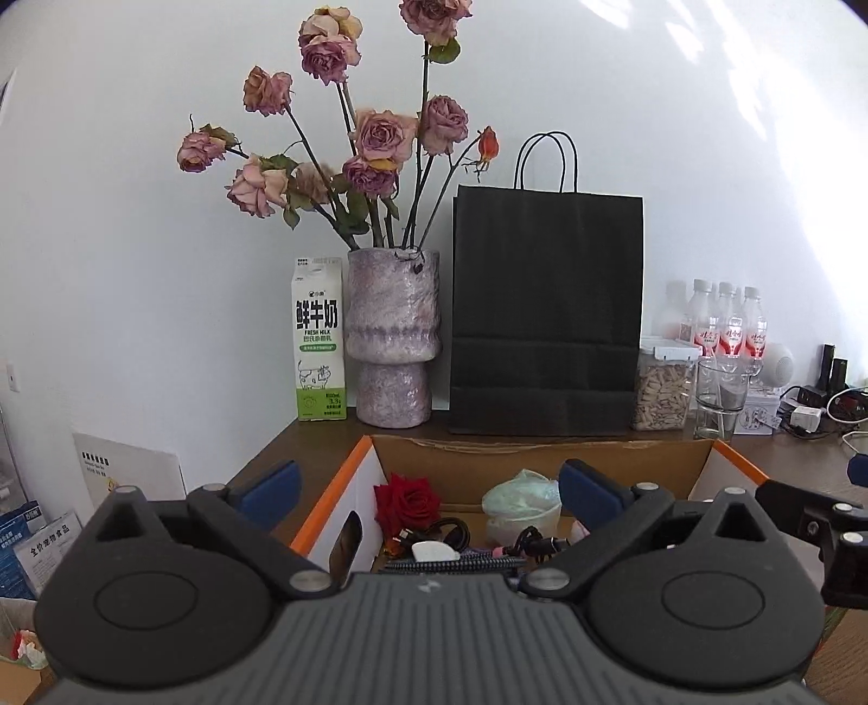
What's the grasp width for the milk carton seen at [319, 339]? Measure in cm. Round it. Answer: 7 cm.
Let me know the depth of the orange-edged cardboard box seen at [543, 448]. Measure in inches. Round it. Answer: 13 in.
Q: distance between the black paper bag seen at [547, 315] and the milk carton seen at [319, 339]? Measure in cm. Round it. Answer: 31 cm.
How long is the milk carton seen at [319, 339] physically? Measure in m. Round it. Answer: 0.23 m.
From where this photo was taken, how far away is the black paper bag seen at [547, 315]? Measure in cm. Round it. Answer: 50 cm.
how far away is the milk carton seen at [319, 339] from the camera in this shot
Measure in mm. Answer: 549 mm.
